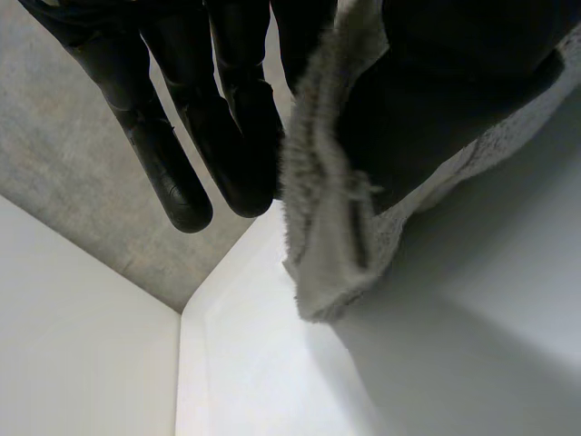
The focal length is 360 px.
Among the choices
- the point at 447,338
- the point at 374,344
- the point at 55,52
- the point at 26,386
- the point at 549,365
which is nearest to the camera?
the point at 549,365

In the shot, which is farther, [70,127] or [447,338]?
[70,127]

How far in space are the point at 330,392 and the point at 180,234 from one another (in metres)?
0.526

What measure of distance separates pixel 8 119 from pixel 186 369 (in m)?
0.513

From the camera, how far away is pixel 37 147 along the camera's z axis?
61.5 centimetres

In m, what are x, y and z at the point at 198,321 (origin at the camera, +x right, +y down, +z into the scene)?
(-0.156, 0.168, 0.597)

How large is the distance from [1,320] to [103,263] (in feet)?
0.970

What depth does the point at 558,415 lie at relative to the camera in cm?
14.8

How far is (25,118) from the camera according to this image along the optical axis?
1.977 feet

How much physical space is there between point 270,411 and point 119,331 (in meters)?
0.321

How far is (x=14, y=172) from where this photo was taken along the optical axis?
2.013 feet

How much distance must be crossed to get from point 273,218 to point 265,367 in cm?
33.6

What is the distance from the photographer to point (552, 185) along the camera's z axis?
0.715 feet

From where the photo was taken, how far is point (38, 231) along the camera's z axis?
60.1cm

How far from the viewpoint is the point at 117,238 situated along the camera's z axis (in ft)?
2.227

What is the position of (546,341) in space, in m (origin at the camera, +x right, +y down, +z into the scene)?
(0.121, 0.057, 0.168)

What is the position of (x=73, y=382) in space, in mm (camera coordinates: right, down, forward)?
(-235, 174, 380)

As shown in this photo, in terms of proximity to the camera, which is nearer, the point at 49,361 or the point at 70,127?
the point at 49,361

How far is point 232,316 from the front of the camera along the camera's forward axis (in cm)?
49.3

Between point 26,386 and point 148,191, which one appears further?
point 148,191

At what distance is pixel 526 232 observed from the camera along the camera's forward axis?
0.212m

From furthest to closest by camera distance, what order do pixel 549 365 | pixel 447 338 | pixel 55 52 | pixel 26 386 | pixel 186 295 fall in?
pixel 186 295 → pixel 55 52 → pixel 26 386 → pixel 447 338 → pixel 549 365

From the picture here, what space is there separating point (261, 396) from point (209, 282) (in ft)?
1.322
